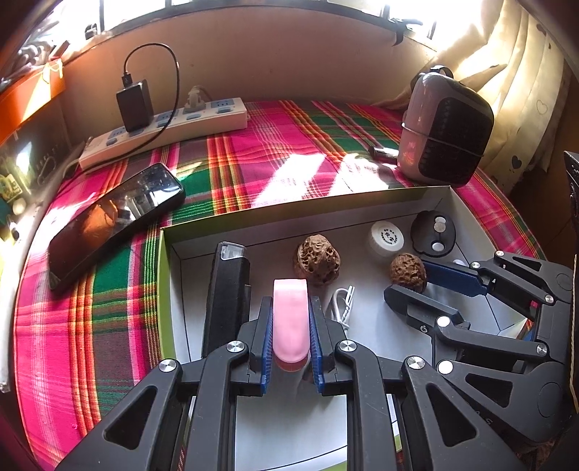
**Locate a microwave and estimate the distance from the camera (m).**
There isn't a microwave in this view.

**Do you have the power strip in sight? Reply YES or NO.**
YES

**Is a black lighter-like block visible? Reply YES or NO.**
YES

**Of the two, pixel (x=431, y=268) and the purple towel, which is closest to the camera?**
This photo doesn't show any purple towel.

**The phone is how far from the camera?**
0.147 meters from the camera.

